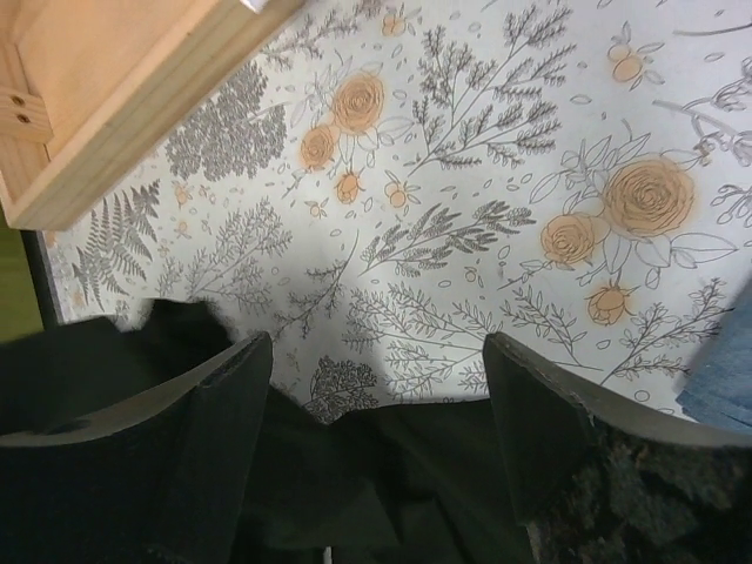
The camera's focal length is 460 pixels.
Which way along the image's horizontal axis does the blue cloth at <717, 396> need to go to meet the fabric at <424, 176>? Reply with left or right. Left.
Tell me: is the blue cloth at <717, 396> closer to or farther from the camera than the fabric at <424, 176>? Closer.
